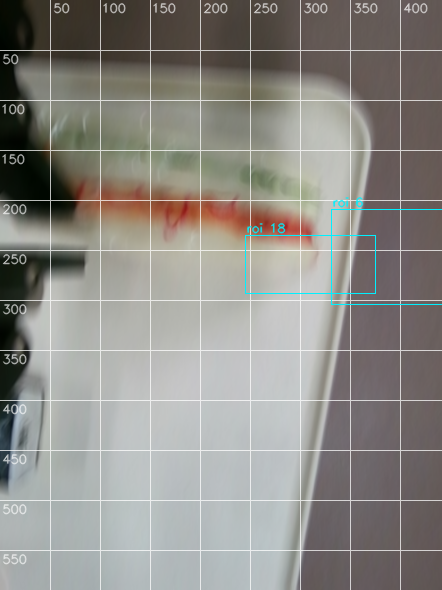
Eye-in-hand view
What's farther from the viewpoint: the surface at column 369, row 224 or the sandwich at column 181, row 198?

the surface at column 369, row 224

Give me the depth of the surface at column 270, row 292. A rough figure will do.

24 centimeters

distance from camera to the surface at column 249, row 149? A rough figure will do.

19 centimeters

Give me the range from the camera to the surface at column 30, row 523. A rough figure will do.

27 centimeters

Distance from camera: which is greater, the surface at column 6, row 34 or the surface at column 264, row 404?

the surface at column 264, row 404

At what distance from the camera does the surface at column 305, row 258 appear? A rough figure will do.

22 centimeters

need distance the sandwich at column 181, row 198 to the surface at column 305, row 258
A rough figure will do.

8 centimeters

